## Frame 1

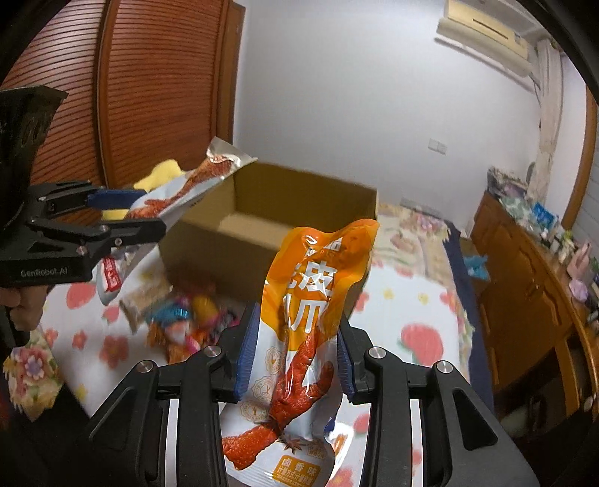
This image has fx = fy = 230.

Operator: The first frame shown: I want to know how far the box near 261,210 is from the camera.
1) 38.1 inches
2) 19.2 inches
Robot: 2
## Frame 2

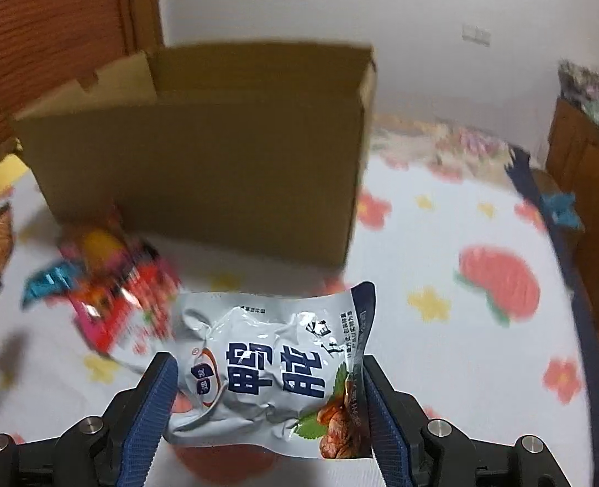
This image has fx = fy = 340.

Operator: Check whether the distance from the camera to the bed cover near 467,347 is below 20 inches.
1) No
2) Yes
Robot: 2
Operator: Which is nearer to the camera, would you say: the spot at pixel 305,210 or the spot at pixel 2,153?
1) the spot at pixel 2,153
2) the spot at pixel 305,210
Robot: 2
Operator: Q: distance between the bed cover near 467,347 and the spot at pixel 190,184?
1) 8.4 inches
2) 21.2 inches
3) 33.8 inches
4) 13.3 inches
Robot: 1
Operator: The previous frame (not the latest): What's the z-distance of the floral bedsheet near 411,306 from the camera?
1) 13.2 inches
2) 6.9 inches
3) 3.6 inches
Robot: 1
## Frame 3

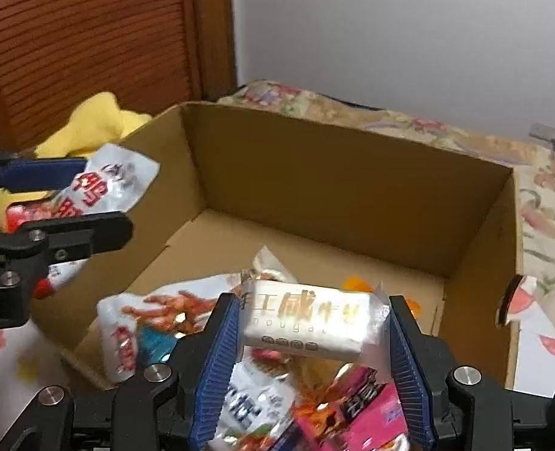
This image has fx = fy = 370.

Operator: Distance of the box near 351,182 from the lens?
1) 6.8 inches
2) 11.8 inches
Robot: 2
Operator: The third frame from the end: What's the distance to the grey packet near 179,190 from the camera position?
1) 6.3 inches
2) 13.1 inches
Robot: 1
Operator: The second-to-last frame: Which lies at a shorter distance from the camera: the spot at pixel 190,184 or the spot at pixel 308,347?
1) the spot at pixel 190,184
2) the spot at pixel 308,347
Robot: 2
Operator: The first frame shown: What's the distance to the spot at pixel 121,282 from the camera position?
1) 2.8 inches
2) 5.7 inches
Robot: 2
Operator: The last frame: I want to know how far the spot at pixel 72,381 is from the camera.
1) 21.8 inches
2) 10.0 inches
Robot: 2
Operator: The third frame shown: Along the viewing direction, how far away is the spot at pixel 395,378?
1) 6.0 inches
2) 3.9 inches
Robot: 2
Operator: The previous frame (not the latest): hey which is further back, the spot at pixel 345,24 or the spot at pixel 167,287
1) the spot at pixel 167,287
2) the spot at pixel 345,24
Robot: 2
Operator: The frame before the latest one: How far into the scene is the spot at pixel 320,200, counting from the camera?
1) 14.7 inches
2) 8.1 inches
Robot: 2
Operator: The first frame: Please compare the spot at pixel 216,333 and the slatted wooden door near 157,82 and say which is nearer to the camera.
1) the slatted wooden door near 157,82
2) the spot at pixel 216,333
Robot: 2
